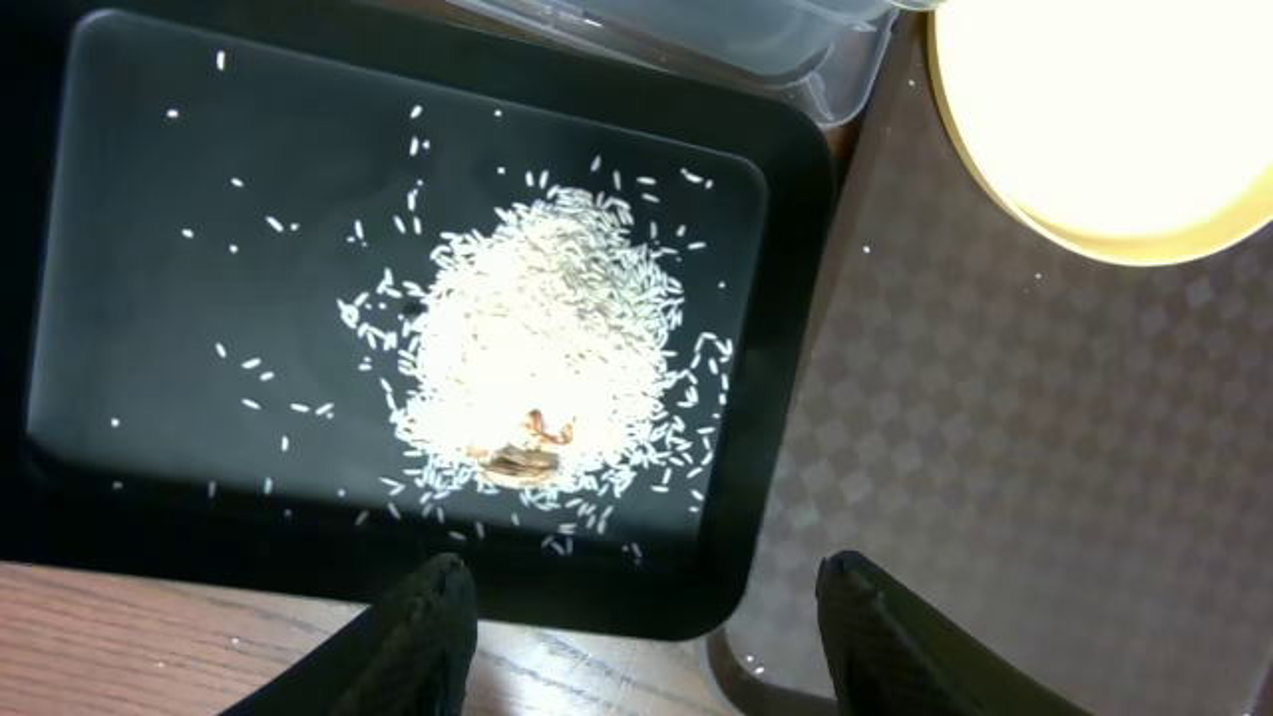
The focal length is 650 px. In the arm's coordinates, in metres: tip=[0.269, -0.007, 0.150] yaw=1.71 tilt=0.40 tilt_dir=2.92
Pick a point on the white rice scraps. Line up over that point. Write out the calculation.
White rice scraps: pixel (538, 368)
Where the gripper would land: (580, 412)
Error right in the image ≈ -0.016 m
Error up in the image ≈ 0.016 m
Image right, in the arm's axes = (cos(yaw), sin(yaw)) = (cos(1.71), sin(1.71)) = (-0.139, 0.990)
Image up, in the arm's axes = (-sin(yaw), cos(yaw)) = (-0.990, -0.139)
Move = error right × image right + error up × image up = -0.016 × (-0.139, 0.990) + 0.016 × (-0.990, -0.139) = (-0.014, -0.018) m
Target = tip + move = (0.269, -0.007) + (-0.014, -0.018) = (0.255, -0.025) m
Distance to move = √((-0.014)² + (-0.018)²) = 0.023 m
Lined up to begin with (within 0.02 m)? 0.023 ≥ 0.02, so no
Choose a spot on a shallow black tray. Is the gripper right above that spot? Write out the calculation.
Shallow black tray: pixel (180, 299)
Where the gripper would land: (580, 412)
Error right in the image ≈ -0.141 m
Error up in the image ≈ 0.041 m
Image right, in the arm's axes = (cos(yaw), sin(yaw)) = (cos(1.71), sin(1.71)) = (-0.139, 0.990)
Image up, in the arm's axes = (-sin(yaw), cos(yaw)) = (-0.990, -0.139)
Move = error right × image right + error up × image up = -0.141 × (-0.139, 0.990) + 0.041 × (-0.990, -0.139) = (-0.021, -0.145) m
Target = tip + move = (0.269, -0.007) + (-0.021, -0.145) = (0.248, -0.152) m
Distance to move = √((-0.021)² + (-0.145)²) = 0.147 m
Lined up (within 0.02 m)? 0.147 ≥ 0.02, so no
